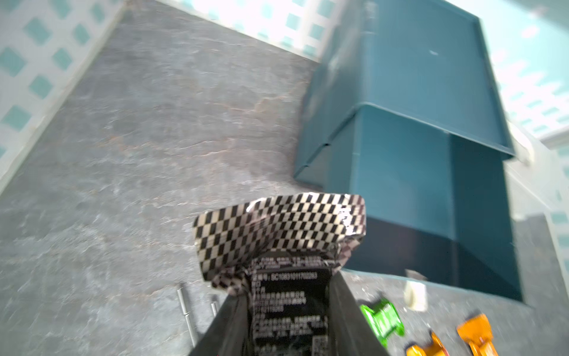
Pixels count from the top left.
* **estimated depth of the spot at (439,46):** 235 mm.
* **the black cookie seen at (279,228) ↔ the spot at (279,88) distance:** 395 mm.
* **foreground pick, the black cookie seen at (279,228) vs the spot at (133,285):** The black cookie seen at (279,228).
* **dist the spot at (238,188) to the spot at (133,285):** 190 mm.
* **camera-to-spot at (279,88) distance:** 436 mm.
